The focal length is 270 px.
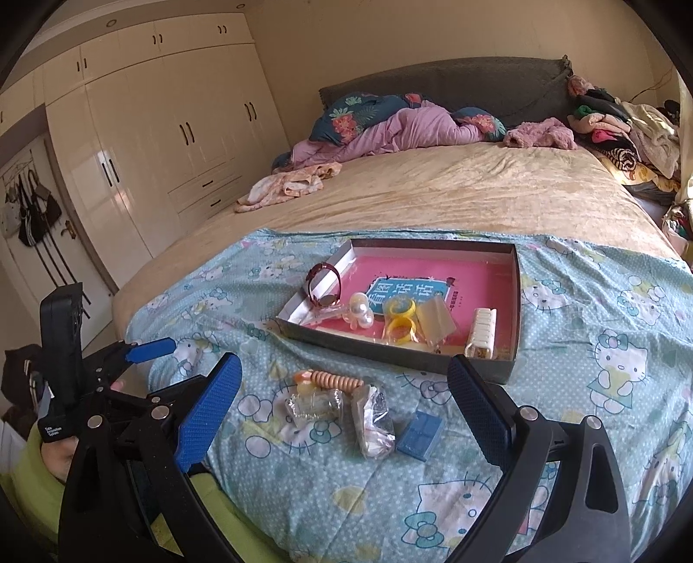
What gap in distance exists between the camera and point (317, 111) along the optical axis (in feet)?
7.584

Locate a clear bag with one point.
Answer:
(400,318)

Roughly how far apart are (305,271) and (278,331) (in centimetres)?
14.8

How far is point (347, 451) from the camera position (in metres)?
0.221

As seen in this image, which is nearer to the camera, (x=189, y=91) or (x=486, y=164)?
(x=486, y=164)

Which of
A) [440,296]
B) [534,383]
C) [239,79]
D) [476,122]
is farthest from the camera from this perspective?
[239,79]

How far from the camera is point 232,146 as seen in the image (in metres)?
2.194

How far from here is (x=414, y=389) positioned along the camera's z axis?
0.251m

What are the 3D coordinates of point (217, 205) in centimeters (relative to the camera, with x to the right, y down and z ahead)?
(-118.6, -74.3, 221.8)

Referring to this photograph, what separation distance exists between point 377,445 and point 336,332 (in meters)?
0.172

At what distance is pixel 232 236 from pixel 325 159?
2.897 feet

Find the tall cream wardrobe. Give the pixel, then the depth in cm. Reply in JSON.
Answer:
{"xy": [142, 143], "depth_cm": 147.3}

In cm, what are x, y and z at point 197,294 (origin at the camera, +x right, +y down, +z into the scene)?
(-34.5, 2.2, 55.8)

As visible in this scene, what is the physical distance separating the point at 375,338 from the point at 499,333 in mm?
154

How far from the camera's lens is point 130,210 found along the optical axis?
5.091 ft

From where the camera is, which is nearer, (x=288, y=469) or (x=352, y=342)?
(x=288, y=469)

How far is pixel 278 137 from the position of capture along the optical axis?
8.658 feet

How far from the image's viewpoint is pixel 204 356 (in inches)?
15.01

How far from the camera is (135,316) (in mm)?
575
